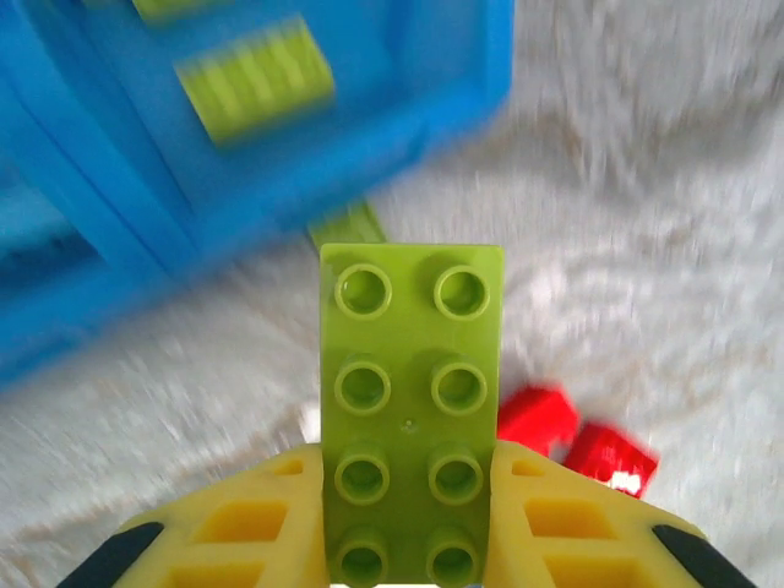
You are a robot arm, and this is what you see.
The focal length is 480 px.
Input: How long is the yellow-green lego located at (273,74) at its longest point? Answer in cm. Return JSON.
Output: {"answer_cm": 6.5}
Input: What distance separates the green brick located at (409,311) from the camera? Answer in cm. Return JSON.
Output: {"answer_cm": 8.0}
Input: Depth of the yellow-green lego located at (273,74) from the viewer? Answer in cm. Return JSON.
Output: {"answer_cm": 22.0}
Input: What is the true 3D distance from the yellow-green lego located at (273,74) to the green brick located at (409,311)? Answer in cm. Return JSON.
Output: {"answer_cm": 18.5}
